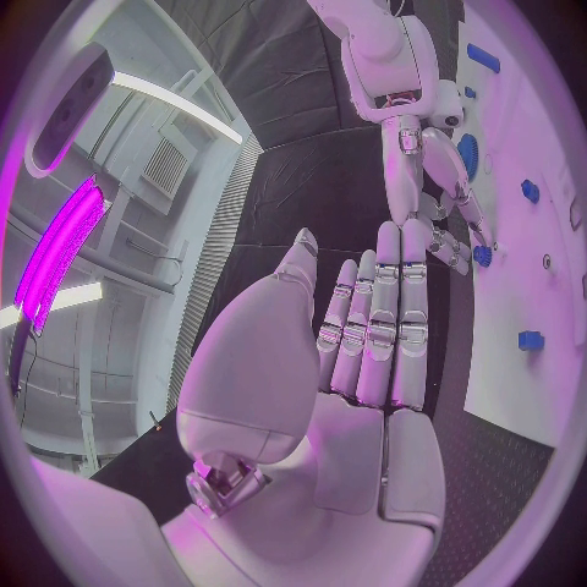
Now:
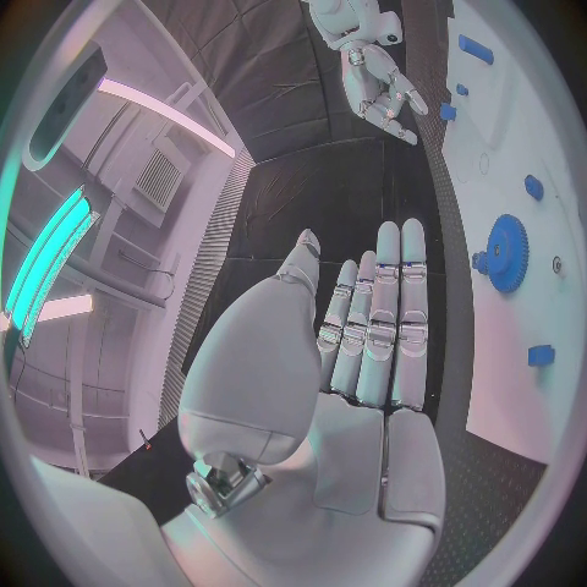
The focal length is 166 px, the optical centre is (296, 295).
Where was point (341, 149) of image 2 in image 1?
[350, 137]
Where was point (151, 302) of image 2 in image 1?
[159, 289]
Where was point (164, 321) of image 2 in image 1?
[173, 306]
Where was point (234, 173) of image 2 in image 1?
[241, 159]
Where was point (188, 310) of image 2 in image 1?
[197, 295]
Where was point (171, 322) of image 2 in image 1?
[180, 307]
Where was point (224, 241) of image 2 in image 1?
[232, 227]
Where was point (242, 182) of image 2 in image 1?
[250, 169]
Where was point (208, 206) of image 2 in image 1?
[216, 192]
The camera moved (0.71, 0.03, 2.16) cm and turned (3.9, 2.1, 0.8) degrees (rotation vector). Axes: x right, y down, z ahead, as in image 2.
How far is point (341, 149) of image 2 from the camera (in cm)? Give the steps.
Match in image 1: (350, 137)
Lens distortion: too large to triangulate
Estimated depth ≈ 87.2 cm
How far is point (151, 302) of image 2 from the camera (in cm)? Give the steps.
Match in image 1: (159, 289)
Lens distortion: too large to triangulate
Estimated depth ≈ 140.3 cm
